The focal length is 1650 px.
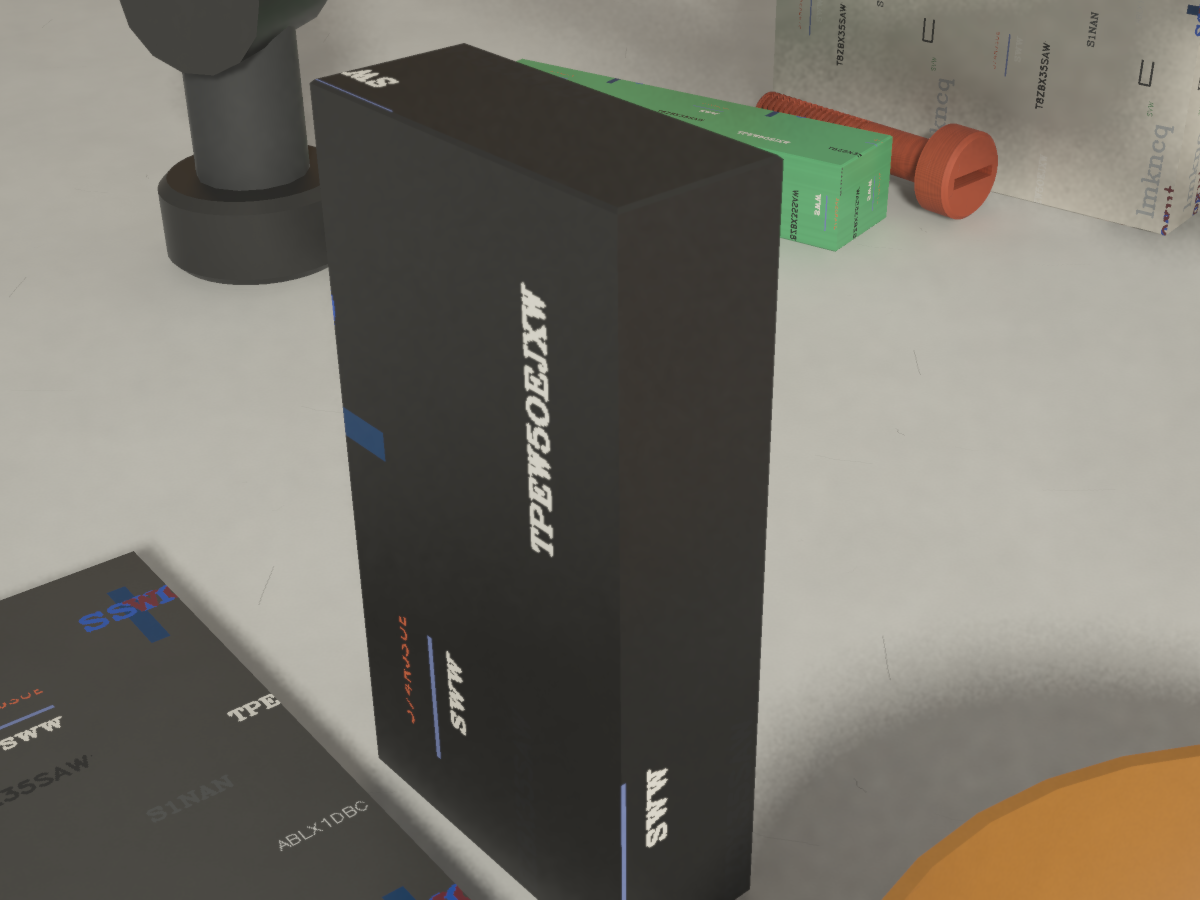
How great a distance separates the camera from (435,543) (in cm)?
34.5

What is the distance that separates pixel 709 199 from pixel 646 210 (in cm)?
1.4

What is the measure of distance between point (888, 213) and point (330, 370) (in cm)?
26.2

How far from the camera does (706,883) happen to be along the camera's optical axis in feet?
1.161

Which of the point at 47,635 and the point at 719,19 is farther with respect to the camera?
the point at 719,19

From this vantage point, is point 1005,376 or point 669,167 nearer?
point 669,167

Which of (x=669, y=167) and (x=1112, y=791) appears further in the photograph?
(x=1112, y=791)

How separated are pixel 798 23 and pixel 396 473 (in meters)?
0.478

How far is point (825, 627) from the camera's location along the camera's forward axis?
452 millimetres

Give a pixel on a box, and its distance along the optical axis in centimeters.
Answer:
(557, 461), 29.8 centimeters

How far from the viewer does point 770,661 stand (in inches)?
17.30

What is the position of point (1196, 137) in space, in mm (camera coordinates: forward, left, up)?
(675, -244, 128)

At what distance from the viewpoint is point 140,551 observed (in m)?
0.489

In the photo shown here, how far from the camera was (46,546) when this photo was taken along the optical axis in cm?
49.2

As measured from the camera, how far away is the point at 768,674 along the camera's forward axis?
17.11 inches

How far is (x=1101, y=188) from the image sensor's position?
2.279ft

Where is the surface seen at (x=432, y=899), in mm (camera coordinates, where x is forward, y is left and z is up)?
(345, 35, -94)

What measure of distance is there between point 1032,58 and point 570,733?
46.4 cm
